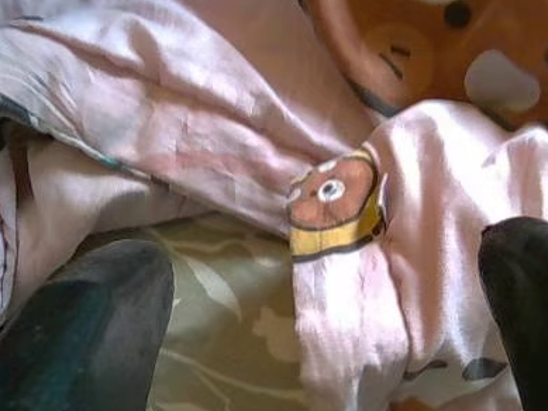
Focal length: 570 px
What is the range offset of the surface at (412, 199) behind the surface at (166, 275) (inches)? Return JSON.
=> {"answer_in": 5.9}
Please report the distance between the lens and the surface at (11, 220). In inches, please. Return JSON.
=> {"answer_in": 13.8}
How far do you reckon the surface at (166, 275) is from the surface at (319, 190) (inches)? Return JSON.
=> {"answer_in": 7.4}
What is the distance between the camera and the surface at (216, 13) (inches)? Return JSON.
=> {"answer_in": 14.1}
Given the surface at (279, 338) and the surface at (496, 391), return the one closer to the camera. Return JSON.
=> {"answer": "surface at (496, 391)"}
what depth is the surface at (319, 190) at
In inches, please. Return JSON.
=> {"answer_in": 11.3}
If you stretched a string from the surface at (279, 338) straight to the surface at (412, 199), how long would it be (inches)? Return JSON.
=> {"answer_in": 4.9}
